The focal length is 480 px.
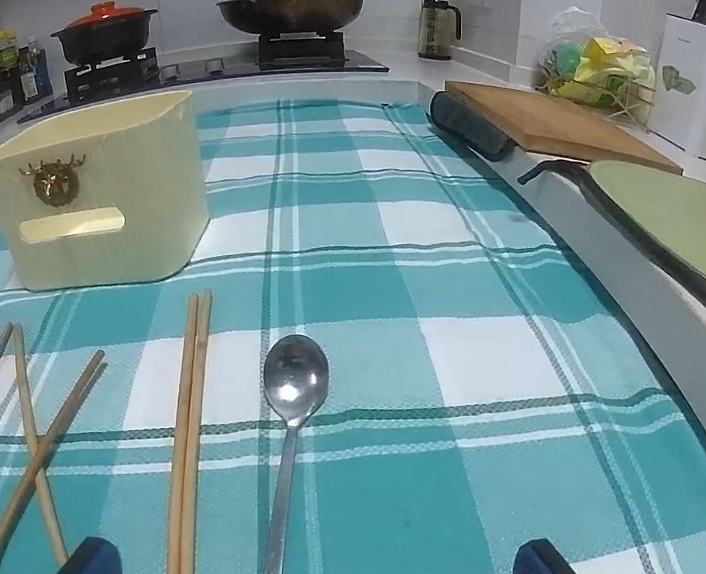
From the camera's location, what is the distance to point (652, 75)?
2.163 feet

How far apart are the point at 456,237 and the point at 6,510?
0.38 meters

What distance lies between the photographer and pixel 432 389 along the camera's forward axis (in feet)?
0.84

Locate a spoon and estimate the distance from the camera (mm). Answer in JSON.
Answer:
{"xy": [289, 475], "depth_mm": 207}

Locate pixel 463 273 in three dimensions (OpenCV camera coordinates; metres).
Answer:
(0.083, -0.012, 0.356)

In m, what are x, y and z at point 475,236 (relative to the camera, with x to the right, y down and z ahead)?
(0.108, -0.048, 0.413)

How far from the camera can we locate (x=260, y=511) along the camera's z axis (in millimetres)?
190

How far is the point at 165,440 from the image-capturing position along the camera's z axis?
0.22 meters

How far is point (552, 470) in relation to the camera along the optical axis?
0.691 feet

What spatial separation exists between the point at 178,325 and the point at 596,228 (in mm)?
316

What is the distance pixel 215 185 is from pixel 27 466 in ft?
1.19

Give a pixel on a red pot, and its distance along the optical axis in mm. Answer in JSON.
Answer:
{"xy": [102, 29], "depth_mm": 826}

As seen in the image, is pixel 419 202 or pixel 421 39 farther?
pixel 421 39

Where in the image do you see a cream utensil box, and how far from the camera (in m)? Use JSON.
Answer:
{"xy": [107, 195], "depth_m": 0.301}

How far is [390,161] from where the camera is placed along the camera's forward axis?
22.04 inches

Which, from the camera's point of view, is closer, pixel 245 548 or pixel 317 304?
pixel 245 548

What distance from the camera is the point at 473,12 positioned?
101.8cm

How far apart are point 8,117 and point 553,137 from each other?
3.826ft

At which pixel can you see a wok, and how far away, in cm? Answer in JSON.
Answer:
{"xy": [291, 6], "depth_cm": 84.5}

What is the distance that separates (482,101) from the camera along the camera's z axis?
558mm

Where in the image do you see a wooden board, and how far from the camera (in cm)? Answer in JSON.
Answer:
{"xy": [556, 126], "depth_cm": 49.3}
